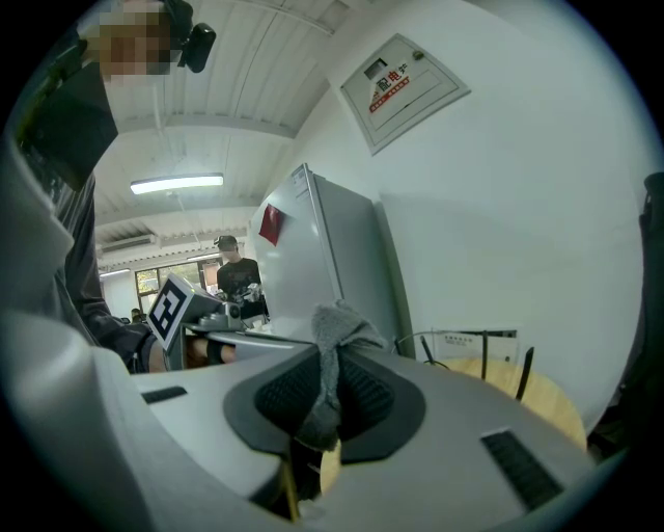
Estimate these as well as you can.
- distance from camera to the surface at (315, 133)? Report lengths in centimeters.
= 126.8
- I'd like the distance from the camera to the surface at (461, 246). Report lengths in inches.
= 17.1
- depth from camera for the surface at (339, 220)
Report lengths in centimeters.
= 60.0
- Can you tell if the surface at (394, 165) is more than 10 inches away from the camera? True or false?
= true
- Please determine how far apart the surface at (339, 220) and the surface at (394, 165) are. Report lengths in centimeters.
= 33.4
